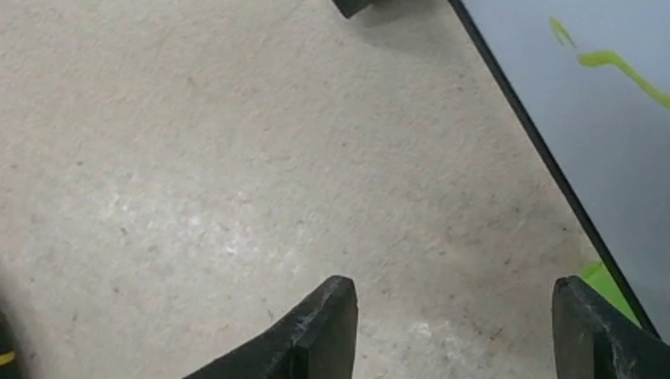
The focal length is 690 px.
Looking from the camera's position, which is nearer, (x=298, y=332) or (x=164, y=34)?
(x=298, y=332)

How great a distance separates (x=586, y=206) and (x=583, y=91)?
0.130 feet

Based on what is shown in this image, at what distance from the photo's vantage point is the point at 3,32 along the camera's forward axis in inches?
8.21

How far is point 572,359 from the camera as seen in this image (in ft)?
0.38

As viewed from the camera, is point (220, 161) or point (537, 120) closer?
point (537, 120)

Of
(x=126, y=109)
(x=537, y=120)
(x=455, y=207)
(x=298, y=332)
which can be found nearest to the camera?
(x=298, y=332)

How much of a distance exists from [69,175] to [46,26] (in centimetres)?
4.1

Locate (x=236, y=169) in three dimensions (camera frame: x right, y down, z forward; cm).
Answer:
(-2.6, -0.5, 19.7)

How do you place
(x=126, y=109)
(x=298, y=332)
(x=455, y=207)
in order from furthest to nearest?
(x=126, y=109)
(x=455, y=207)
(x=298, y=332)

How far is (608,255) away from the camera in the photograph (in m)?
0.15

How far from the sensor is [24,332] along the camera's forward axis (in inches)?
8.77

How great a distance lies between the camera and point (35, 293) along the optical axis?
0.720 ft

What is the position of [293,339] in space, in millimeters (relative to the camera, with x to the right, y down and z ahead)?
(-6, 23, 107)

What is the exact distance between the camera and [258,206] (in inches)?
7.75

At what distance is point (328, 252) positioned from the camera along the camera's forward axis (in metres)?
0.19

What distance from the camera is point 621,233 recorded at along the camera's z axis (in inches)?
5.37

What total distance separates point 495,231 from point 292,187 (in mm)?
57

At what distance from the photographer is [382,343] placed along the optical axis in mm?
193

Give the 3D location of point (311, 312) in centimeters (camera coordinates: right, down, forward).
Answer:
(-0.4, 2.1, 12.0)

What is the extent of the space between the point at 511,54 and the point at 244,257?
98 millimetres

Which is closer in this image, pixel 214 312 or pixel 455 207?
pixel 455 207
